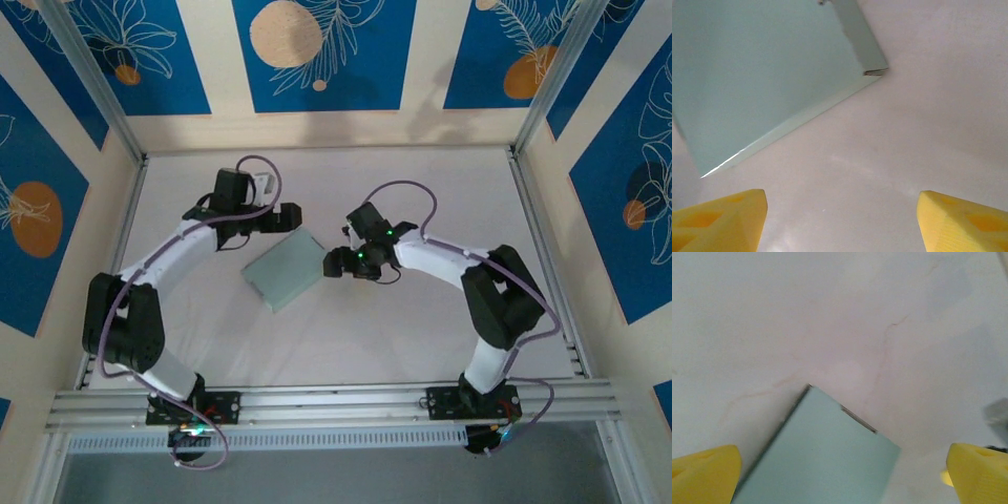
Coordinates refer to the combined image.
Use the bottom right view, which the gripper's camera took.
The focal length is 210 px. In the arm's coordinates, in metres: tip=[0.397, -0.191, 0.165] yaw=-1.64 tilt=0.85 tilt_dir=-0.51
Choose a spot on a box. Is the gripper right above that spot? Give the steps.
Box: at (824, 457)
Going straight down, the gripper lands at: (790, 447)
Gap right in the image ~ 0.033 m
Gap up in the image ~ -0.010 m
Image right, in the arm's axes = (cos(yaw), sin(yaw)) = (cos(-1.64), sin(-1.64)) = (-0.069, -0.998)
Image up, in the arm's axes = (-sin(yaw), cos(yaw)) = (0.998, -0.069)
Move = gap right * image right + gap up * image up = 0.033 * (-0.069, -0.998) + (-0.010) * (0.998, -0.069) = (-0.012, -0.032) m
Goal = tip + move = (0.397, -0.191) + (-0.012, -0.032) = (0.385, -0.223) m
Distance to move = sqrt((-0.012)**2 + (-0.032)**2) = 0.034 m
Lined up (within 0.02 m)? 0.034 >= 0.02, so no
